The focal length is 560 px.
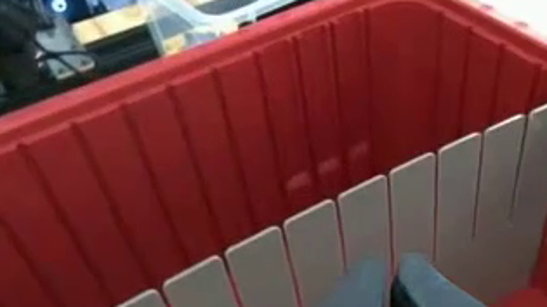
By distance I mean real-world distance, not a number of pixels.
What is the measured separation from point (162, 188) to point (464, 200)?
20.9 cm

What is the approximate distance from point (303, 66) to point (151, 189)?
14.1 centimetres

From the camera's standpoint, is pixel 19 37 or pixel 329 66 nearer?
pixel 329 66

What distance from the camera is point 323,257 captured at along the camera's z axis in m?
0.304

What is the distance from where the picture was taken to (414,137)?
487 mm

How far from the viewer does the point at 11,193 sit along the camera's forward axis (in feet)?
1.171

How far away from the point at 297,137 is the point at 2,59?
1.463ft

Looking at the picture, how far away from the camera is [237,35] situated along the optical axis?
1.315 ft

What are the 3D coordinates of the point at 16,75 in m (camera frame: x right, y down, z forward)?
(-0.312, -0.095, 0.741)

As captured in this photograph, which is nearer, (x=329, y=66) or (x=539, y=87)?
(x=539, y=87)

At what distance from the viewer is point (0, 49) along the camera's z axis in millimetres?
715

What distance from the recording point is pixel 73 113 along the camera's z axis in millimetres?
358

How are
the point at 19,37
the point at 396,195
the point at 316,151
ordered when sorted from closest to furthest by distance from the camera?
the point at 396,195, the point at 316,151, the point at 19,37

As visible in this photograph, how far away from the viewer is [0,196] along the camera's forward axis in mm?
354

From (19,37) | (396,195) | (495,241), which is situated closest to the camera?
(396,195)

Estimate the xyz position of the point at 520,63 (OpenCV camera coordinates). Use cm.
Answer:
(16.1, -5.9, 35.6)

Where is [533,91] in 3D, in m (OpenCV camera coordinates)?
(0.170, -0.041, 0.354)

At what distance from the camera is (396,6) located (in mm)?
432

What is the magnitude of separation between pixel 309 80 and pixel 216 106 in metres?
0.078

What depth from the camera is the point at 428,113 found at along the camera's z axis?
46.4 centimetres

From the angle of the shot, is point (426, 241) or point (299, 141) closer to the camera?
point (426, 241)

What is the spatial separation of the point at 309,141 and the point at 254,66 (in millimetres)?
90
